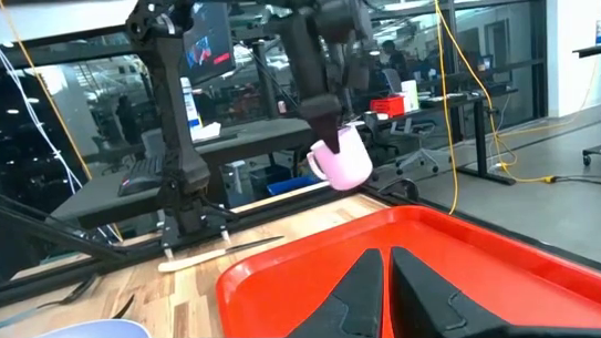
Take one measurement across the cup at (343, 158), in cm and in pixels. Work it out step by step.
True size ≈ 9.6 cm
Endpoints: (315, 173), (365, 148)
Size in pixels = √((365 − 315)² + (173 − 148)²) = 56 px
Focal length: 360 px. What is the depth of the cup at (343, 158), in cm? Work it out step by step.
Distance from the camera = focal length × true size ÷ size in pixels = 360 × 9.6 ÷ 56 = 61.7 cm
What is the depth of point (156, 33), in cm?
56.7
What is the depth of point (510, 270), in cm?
43.1
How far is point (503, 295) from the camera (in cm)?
39.0
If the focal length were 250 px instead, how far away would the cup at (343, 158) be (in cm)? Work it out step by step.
Distance from the camera = focal length × true size ÷ size in pixels = 250 × 9.6 ÷ 56 = 42.9 cm
